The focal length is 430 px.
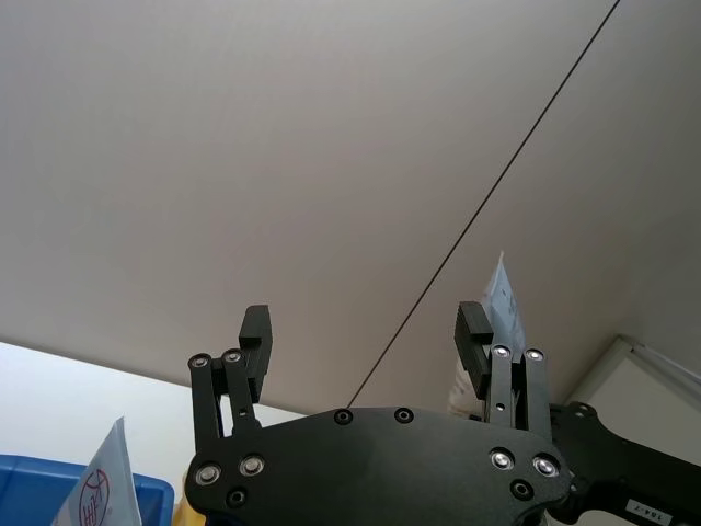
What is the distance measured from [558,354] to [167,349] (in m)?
0.809

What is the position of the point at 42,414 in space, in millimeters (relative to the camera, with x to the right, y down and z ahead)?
(-353, 172, 489)

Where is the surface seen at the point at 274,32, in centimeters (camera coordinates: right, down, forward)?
(-9.1, -28.1, 51.8)

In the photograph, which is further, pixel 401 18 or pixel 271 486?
pixel 401 18

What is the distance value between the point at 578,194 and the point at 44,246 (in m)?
0.848

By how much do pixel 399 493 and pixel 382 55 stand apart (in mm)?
575

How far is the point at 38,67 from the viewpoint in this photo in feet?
1.534

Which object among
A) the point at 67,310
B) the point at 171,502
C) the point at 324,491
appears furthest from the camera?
the point at 67,310

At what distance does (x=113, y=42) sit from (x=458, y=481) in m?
0.561

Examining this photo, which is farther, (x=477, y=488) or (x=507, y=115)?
(x=507, y=115)

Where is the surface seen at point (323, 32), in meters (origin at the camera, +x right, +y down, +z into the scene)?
(-0.032, -0.290, 0.534)

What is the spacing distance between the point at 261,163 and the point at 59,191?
245 millimetres

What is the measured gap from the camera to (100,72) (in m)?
0.484

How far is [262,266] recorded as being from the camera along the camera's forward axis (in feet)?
2.088

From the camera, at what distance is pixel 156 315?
61.8cm

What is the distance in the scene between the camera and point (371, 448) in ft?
0.358

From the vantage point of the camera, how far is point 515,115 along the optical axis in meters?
0.669

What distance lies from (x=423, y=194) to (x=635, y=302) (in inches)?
25.24

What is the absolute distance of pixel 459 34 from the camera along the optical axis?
23.20 inches

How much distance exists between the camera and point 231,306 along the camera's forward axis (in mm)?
648

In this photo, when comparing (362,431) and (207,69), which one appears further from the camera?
(207,69)

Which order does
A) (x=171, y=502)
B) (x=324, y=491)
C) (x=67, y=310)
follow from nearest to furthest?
(x=324, y=491) → (x=171, y=502) → (x=67, y=310)

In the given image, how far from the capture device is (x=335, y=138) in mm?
593
